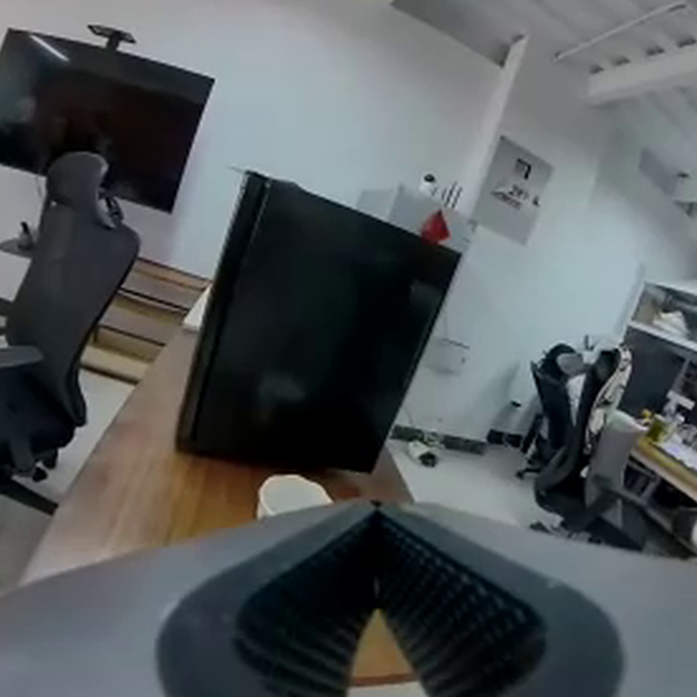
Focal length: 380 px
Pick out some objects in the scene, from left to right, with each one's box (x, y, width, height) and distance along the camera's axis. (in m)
- black mini fridge: [177, 172, 283, 300]; 0.603 m
- white cup: [258, 475, 73, 43]; 0.511 m
- black office chair: [518, 343, 60, 134]; 2.411 m
- black office chair: [533, 348, 88, 182]; 1.518 m
- black computer monitor: [616, 346, 66, 71]; 2.891 m

